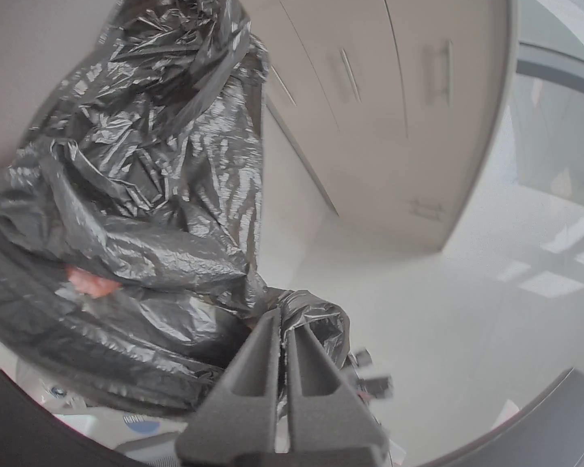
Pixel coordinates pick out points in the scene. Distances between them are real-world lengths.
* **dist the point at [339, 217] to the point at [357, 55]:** 1119 millimetres
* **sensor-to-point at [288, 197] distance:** 1097 millimetres
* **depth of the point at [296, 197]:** 1153 millimetres
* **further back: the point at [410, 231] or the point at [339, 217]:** the point at [339, 217]
